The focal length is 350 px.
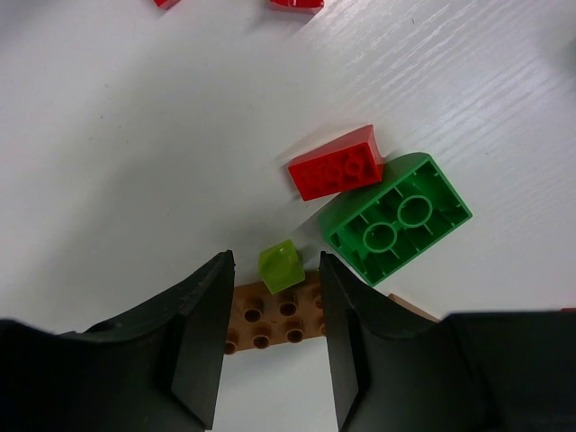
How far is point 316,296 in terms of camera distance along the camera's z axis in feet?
0.525

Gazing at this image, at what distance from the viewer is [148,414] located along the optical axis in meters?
0.070

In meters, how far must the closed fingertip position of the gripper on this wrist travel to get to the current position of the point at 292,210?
0.022

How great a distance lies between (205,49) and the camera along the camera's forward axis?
124 millimetres

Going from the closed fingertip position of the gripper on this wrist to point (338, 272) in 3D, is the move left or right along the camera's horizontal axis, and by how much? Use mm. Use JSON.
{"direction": "right", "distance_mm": 22}

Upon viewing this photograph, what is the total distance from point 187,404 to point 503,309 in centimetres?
16.3

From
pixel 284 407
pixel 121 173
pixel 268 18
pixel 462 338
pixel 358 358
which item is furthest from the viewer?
pixel 284 407

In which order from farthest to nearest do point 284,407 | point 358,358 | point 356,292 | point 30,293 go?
1. point 284,407
2. point 30,293
3. point 356,292
4. point 358,358

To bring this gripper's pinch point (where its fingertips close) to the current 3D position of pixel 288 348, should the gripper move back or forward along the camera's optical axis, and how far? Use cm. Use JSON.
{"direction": "forward", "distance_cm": 3.5}

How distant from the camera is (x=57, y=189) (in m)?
0.143

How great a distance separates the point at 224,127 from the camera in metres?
0.135

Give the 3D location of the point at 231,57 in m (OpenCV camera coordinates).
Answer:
(-0.021, -0.057, 0.125)

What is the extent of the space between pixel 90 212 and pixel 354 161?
0.111 metres

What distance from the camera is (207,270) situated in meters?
0.120

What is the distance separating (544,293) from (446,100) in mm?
116

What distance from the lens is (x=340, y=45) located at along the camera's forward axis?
125 mm

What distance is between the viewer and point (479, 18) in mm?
124

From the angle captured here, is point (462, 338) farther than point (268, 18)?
No

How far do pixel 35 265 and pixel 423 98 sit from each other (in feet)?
0.590

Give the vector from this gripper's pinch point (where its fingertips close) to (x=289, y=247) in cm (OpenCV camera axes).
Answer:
(0.6, -0.5, 0.5)

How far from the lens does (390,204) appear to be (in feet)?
0.440

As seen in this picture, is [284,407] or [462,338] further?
[284,407]

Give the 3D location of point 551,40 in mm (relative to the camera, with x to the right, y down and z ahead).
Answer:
(95, -64, 128)

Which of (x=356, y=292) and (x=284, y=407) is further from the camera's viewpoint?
(x=284, y=407)

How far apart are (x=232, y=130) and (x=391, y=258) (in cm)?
8.0

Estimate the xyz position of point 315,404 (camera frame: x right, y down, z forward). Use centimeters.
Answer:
(1.4, 10.9, 20.3)

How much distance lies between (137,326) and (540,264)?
18.1 centimetres
